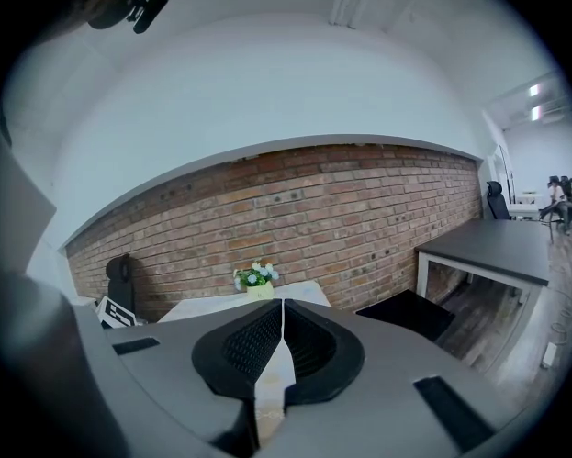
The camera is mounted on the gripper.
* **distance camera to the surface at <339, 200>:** 69.0 cm
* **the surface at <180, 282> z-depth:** 66.4 cm
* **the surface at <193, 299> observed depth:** 66.7 cm
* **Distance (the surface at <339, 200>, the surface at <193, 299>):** 98.5 cm
